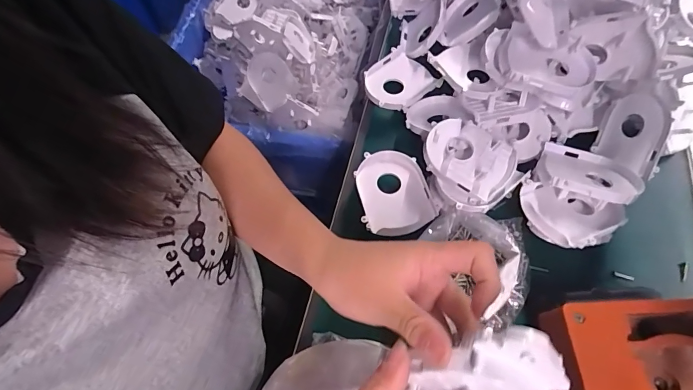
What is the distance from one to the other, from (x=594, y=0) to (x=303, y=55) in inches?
15.30

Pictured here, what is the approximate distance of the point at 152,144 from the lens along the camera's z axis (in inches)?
9.19

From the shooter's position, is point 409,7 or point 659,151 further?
point 409,7

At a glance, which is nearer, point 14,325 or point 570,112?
point 14,325

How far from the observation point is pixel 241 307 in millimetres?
344

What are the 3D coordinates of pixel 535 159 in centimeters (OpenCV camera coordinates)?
(19.0, -3.6, 38.5)

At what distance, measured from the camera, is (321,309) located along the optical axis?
1.082 ft

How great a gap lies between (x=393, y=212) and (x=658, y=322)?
0.716ft

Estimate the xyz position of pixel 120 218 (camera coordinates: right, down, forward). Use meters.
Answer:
(-0.128, 0.013, 0.216)

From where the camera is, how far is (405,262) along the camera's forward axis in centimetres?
24.2

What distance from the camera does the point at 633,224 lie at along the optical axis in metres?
0.385

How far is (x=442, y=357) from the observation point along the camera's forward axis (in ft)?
0.630

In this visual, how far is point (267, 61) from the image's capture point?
0.598m

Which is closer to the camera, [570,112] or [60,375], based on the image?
[60,375]

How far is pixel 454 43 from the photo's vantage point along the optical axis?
0.415 m

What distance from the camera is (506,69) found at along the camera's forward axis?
1.133 ft

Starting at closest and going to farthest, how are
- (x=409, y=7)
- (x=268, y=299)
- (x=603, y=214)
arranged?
(x=603, y=214)
(x=268, y=299)
(x=409, y=7)

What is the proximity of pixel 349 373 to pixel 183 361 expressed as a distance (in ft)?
0.386

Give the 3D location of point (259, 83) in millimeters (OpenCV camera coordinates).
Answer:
(-137, -175, 603)

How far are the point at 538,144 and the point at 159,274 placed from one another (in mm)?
357

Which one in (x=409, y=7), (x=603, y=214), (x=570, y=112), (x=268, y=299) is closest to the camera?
(x=603, y=214)

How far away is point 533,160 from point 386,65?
193 millimetres

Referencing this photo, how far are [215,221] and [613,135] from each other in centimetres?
38.0
